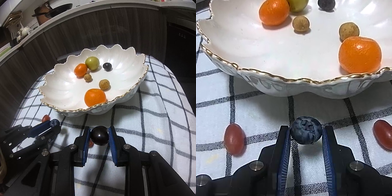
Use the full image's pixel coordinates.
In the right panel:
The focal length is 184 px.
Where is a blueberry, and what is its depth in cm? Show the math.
Position in the image: (307, 134)
Endpoints: (306, 116), (306, 144)
Size in pixels = 144 − 116 = 28 px
Physical size ≈ 1.9 cm
Distance = focal length × physical size / size in pixels = 184 × 1.9 / 28 = 12.5 cm
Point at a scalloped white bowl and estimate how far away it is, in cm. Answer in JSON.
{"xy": [278, 79], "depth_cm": 11.5}
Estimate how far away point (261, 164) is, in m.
0.079
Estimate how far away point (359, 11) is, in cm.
26.5
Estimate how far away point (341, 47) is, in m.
0.176
